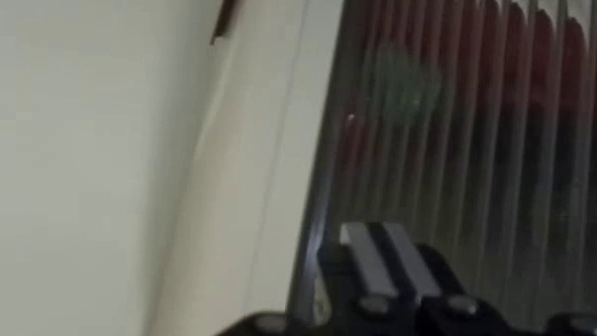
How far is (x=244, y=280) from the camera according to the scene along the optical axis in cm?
29.2

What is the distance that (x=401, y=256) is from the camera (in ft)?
0.500

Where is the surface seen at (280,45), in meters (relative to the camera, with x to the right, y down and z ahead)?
(-0.008, -0.054, 0.324)

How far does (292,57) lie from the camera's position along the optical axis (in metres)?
0.323

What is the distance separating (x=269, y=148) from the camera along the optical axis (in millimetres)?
310

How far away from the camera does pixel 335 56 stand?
32.8 centimetres

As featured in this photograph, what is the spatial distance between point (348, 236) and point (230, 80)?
0.171 metres

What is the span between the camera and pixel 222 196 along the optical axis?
0.302 meters

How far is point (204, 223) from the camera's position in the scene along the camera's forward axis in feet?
0.985

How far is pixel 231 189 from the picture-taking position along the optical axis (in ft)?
0.993

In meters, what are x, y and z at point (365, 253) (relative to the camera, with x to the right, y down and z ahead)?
(0.014, 0.018, 0.154)

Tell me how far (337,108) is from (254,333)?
21.2 centimetres

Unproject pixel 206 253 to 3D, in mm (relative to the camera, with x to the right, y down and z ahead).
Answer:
(-38, 35, 295)

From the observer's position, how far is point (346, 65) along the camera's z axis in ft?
1.066
